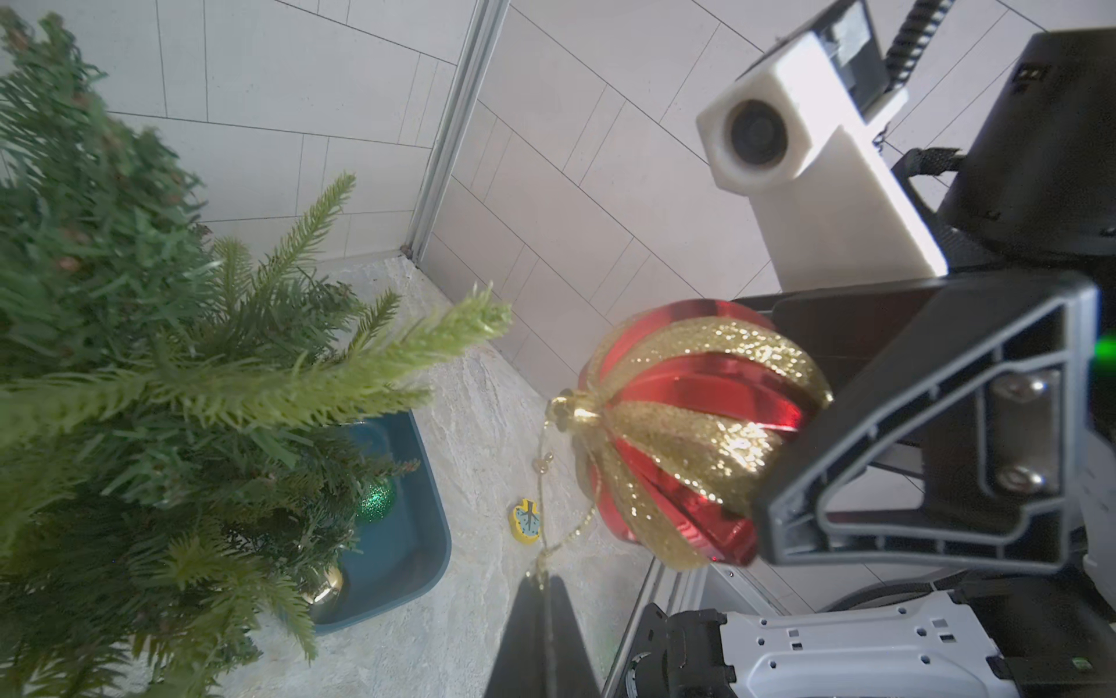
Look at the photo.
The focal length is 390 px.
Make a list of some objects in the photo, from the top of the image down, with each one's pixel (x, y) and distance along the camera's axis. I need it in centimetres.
small yellow object: [524, 517]; 53.5 cm
blue plastic tray: [400, 556]; 43.3 cm

